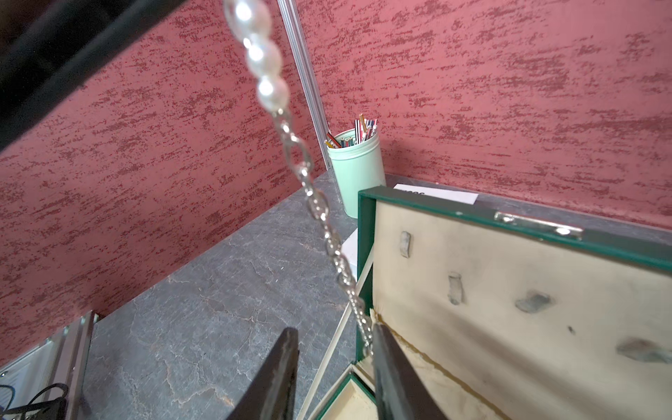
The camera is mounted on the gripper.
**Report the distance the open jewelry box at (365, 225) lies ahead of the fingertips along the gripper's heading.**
11 centimetres.

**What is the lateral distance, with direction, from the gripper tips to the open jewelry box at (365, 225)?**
It comes to 3 centimetres right.

